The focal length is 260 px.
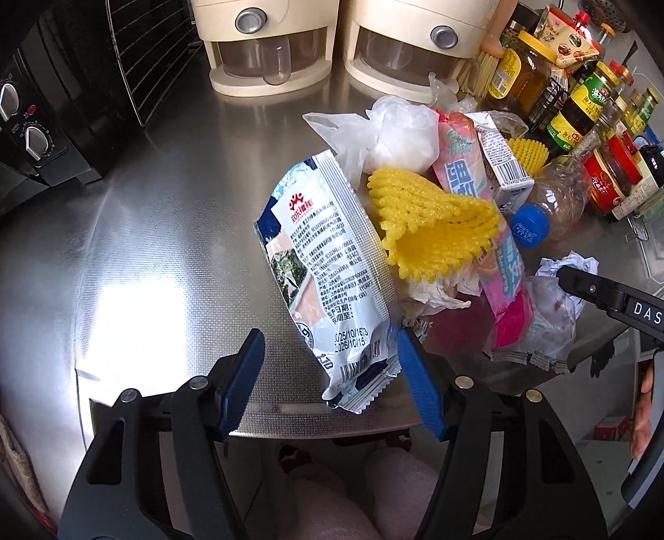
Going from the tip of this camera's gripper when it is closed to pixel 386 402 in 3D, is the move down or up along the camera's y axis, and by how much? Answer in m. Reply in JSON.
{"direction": "down", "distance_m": 0.043}

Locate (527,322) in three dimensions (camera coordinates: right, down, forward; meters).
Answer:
(0.121, 0.034, 0.121)

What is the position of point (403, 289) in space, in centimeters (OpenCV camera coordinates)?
(3.1, 0.9, 10.7)

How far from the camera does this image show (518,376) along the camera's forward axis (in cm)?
13.8

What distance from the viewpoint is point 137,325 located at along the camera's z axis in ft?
0.433

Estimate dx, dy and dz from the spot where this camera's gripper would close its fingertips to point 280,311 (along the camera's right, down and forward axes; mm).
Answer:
(-30, -10, 14)

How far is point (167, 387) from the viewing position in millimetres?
122

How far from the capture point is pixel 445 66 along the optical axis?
200 millimetres

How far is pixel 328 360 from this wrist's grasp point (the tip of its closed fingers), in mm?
25

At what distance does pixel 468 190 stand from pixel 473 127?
0.063m

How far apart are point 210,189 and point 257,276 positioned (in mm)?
81

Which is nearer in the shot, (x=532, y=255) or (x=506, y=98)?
(x=532, y=255)

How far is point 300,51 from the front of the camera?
7.39 inches

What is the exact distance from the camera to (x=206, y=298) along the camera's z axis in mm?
143

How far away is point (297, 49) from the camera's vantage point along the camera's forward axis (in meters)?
0.181

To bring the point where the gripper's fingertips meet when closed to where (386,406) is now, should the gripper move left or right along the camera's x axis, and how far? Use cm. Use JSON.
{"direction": "right", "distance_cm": 3.1}

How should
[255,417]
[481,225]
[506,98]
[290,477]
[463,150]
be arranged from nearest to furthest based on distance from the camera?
[481,225], [255,417], [463,150], [506,98], [290,477]

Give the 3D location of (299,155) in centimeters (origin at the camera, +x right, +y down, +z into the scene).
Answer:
(-2.6, -8.8, 18.6)

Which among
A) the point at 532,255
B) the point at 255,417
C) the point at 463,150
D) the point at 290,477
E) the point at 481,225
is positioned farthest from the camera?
the point at 290,477

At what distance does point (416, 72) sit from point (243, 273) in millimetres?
275

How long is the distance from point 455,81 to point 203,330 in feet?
1.259

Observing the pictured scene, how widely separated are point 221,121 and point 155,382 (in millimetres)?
227

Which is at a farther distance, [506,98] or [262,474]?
[262,474]

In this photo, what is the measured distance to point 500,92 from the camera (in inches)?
8.82

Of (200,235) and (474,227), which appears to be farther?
(200,235)

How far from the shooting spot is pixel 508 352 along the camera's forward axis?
131mm
